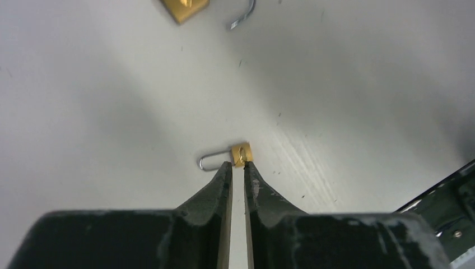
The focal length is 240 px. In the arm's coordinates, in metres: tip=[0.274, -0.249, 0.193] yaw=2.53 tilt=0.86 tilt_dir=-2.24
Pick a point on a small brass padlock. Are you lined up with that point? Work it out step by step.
Small brass padlock: at (240, 151)
Spot straight below the gripper: (230, 145)
Offset right in the picture: about 0.013 m
Offset up in the picture: about -0.007 m
Picture right, in the arm's axes = (cos(yaw), sin(yaw)) = (cos(2.53), sin(2.53)) = (-0.819, 0.574)
Picture up, in the arm's axes = (-sin(yaw), cos(yaw)) = (-0.574, -0.819)
Move = offset right * picture right + offset up * picture up = 0.013 * (-0.819, 0.574) + (-0.007) * (-0.574, -0.819) = (-0.007, 0.013) m
Goal = tip + move = (0.274, -0.249) + (-0.007, 0.013) = (0.267, -0.236) m
Length of the move = sqrt((-0.007)^2 + 0.013^2) = 0.015 m
Lined up (within 0.02 m)? 0.015 < 0.02, so yes
